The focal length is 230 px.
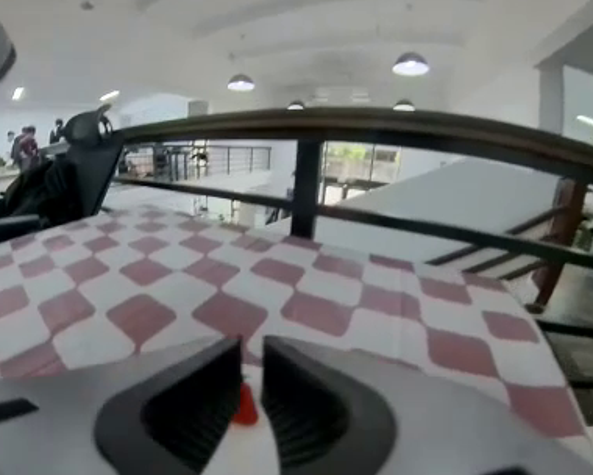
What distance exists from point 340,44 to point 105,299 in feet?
17.94

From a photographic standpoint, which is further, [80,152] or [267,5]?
[267,5]

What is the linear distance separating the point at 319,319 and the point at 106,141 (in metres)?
0.93

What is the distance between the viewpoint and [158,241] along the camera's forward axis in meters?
0.43

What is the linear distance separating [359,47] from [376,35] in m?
0.50

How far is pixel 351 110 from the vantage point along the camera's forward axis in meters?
0.46

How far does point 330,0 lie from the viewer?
275.8 centimetres

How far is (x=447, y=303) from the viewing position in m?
0.32

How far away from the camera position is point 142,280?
0.30 meters

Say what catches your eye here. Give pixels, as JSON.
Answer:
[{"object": "strawberry", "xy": [245, 403]}]

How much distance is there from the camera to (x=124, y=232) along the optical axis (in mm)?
455

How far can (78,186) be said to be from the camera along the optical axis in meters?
0.65

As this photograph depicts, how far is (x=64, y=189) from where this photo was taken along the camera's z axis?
628 millimetres

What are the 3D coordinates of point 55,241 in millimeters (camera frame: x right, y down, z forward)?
(-518, 21, 355)

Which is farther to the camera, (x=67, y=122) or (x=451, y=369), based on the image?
(x=67, y=122)

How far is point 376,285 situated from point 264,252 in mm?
201

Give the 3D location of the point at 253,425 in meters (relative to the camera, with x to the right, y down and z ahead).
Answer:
(-0.028, 0.149, 0.159)

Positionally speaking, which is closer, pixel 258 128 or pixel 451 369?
pixel 451 369
